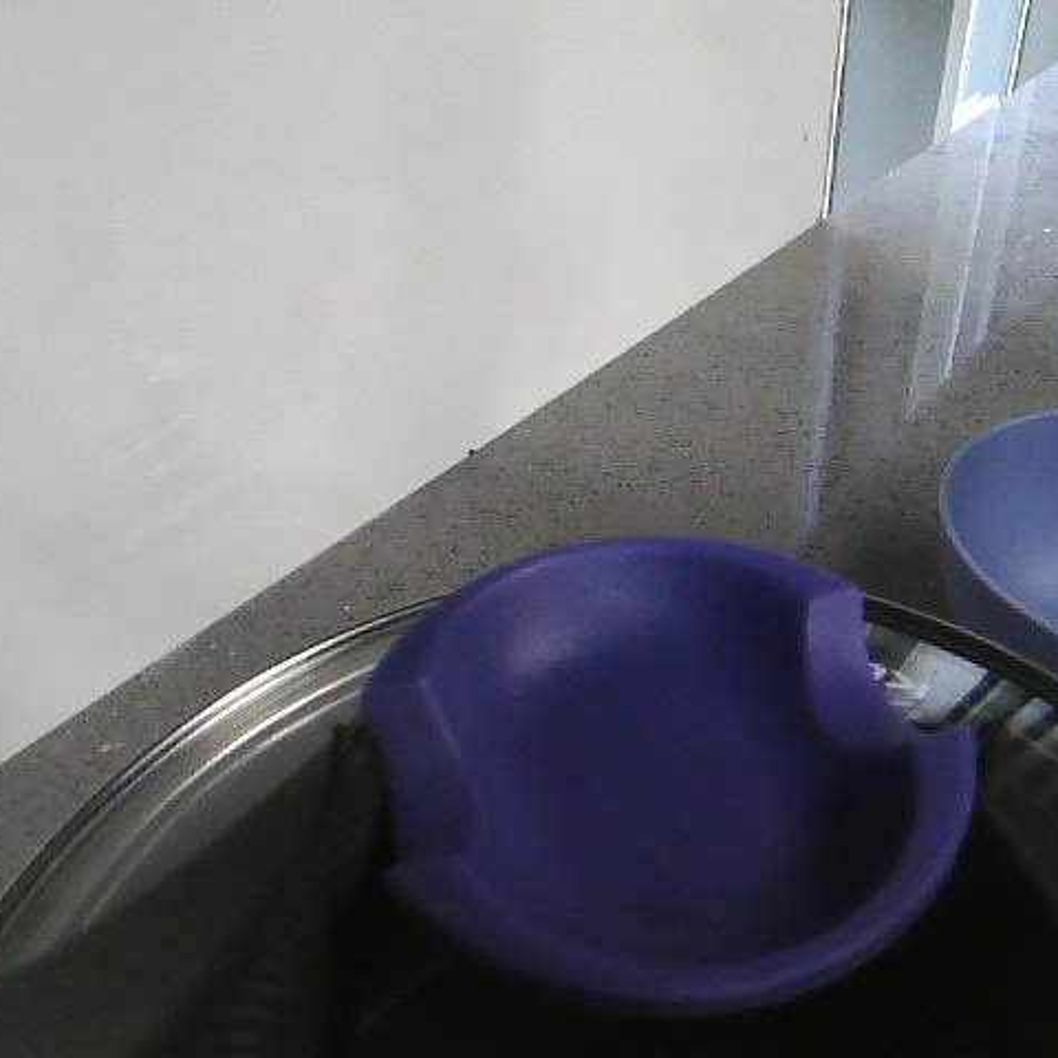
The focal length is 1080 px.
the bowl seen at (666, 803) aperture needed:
5.1 cm
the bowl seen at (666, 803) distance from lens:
10.0 cm
